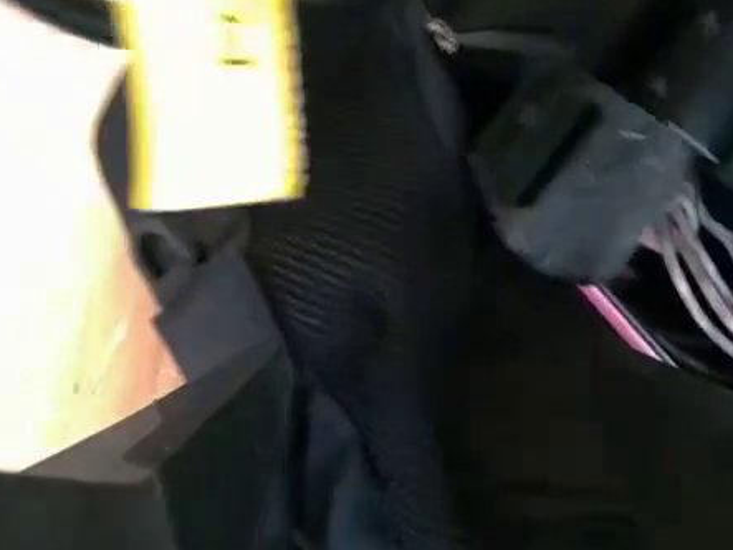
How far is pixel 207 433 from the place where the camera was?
0.067 m

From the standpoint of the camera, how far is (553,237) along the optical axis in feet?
0.341

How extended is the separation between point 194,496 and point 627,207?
87 millimetres

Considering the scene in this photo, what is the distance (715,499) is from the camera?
0.067 metres

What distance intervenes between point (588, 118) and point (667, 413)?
0.051 m

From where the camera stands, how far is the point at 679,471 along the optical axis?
7.3cm

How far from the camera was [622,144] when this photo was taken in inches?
3.64

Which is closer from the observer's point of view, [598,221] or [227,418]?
[227,418]

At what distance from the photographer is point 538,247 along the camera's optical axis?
0.346ft

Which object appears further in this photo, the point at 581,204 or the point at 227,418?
the point at 581,204

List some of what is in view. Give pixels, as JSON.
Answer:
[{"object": "yellow tag", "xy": [219, 85]}]

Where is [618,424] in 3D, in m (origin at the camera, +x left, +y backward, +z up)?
(-0.043, -0.089, -0.025)

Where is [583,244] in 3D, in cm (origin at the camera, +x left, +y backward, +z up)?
(-4.3, -10.4, 0.6)

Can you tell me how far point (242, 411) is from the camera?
0.078m

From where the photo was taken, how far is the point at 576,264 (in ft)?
0.351

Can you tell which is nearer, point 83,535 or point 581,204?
point 83,535

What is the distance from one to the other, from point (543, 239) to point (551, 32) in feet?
0.148

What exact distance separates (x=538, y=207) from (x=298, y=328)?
63 millimetres
